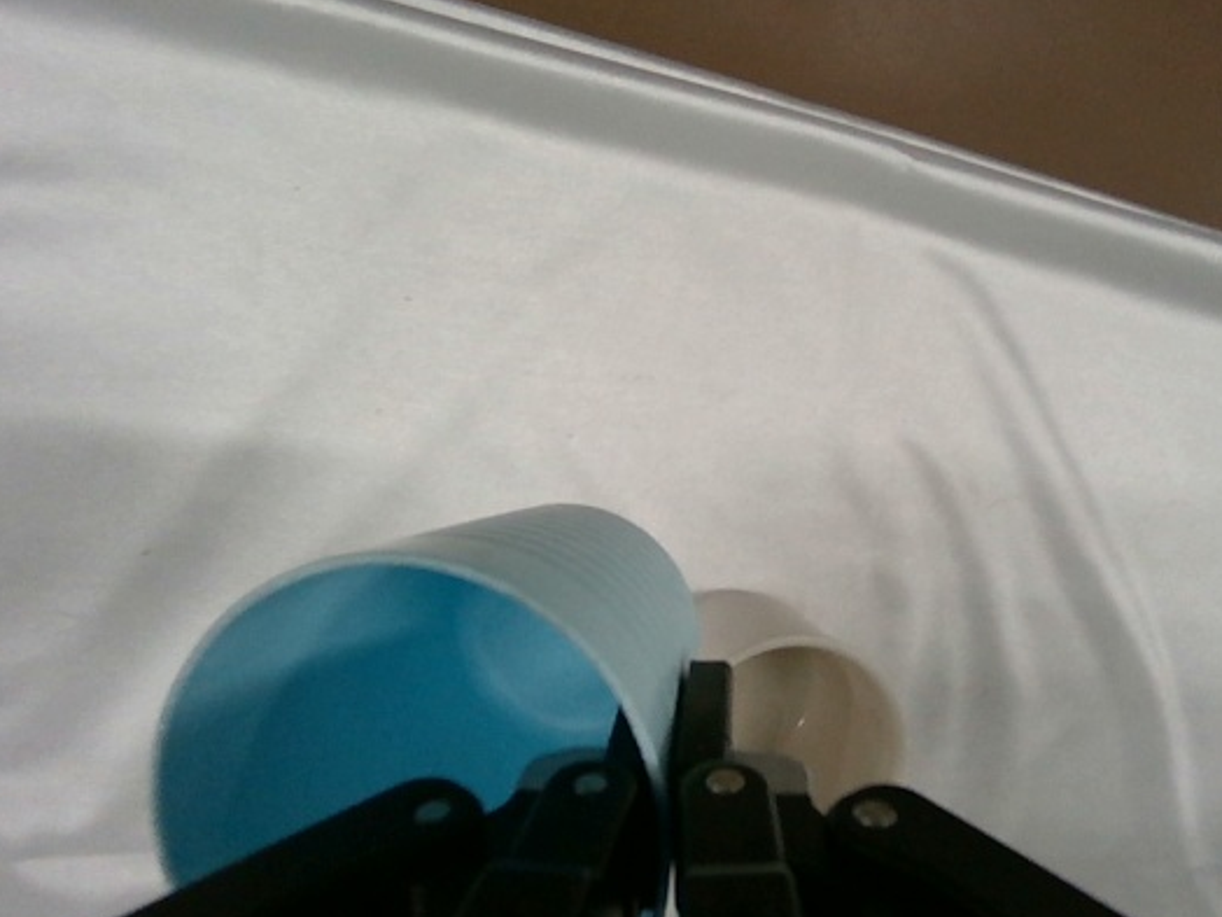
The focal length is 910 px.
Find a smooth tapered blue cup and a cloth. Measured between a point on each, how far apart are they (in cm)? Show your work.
Smooth tapered blue cup: pixel (462, 654), depth ~ 20.0 cm
Cloth: pixel (364, 260), depth ~ 37.0 cm
Difference across the image ~ 14.6 cm
Depth difference = 37.0 - 20.0 = 17.0 cm
Distance = sqrt(difference across the image**2 + depth difference**2) = sqrt(14.6**2 + 17.0**2) = 22.4 cm
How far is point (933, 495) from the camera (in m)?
0.435
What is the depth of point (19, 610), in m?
0.344
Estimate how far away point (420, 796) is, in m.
0.111
